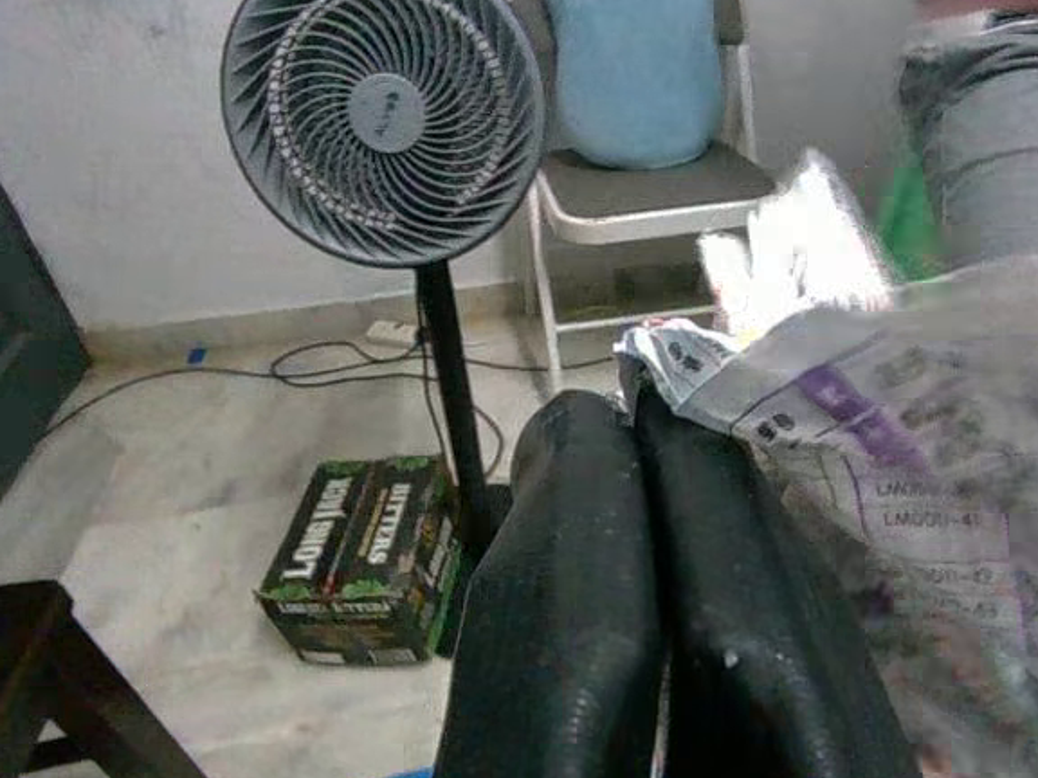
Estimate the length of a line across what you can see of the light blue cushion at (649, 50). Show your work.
Actual span ~ 26.7 cm
Opposite edges: (554, 55), (717, 48)
Span in pixels = sqrt((717 - 554)**2 + (55 - 48)**2) = 163 px
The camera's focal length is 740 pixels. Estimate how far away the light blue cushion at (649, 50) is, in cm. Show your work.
Distance = focal length * actual span / span in pixels = 740 * 26.7 / 163 = 121.2 cm
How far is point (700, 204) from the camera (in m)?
1.068
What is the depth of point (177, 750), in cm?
68.0
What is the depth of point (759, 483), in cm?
6.9
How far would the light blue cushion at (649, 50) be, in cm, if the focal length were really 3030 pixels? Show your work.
Distance = focal length * actual span / span in pixels = 3030 * 26.7 / 163 = 496.3 cm
